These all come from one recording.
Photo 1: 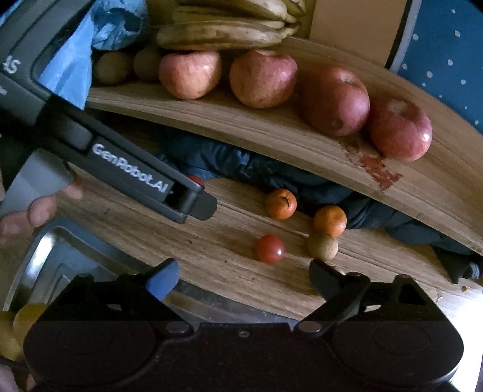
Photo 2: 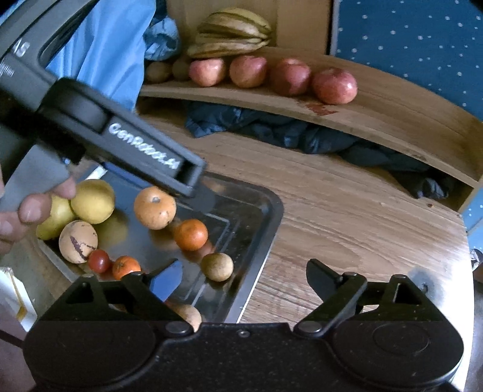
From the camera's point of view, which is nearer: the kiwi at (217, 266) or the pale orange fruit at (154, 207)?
the kiwi
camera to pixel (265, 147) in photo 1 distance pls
around 18.2 cm
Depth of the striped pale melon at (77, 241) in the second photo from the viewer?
around 18.8 cm
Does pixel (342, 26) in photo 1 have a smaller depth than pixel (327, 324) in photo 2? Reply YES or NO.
NO
